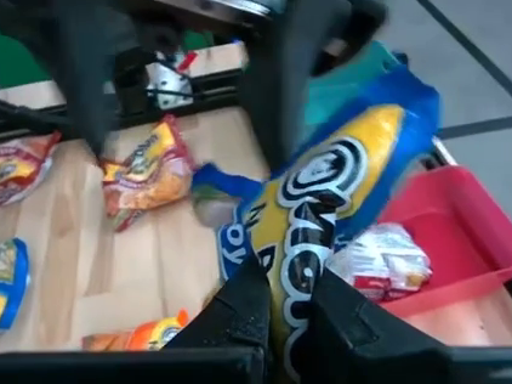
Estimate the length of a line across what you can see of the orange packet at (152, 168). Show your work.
Physical span ≈ 11.9 cm
Opposite edges: (104, 194), (187, 150)
Span in the image = √((187 - 104)² + (194 - 150)²) = 94 px
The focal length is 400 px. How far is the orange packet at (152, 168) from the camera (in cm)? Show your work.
Depth = focal length × physical span / span in the image = 400 × 11.9 / 94 = 50.6 cm
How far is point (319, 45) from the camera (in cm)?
16.6
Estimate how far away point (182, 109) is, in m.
0.628
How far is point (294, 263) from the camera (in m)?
0.087
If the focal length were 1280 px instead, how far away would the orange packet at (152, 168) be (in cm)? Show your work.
Depth = focal length × physical span / span in the image = 1280 × 11.9 / 94 = 162.0 cm
